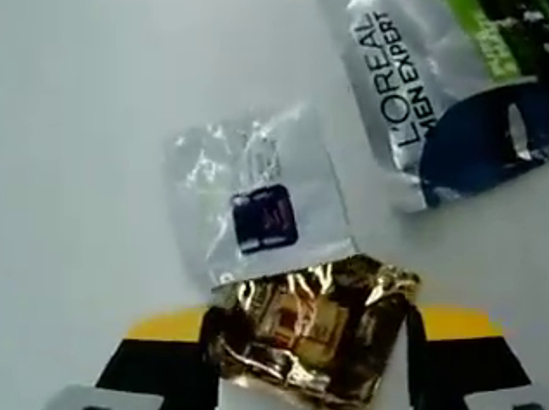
In the image, to move the silver sachet near (258, 198) to the crinkled gold sachet near (314, 333), is the direction down or up?
Answer:
down
With an aperture of 10 cm, is the gripper too narrow for the silver sachet near (258, 198)?
Answer:
no
